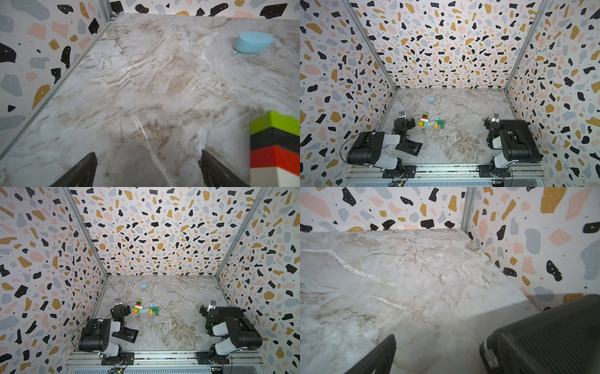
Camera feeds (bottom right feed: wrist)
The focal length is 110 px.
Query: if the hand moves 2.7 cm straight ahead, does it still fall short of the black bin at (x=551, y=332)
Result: No
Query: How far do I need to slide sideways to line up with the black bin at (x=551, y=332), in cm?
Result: 10.5 cm to the right
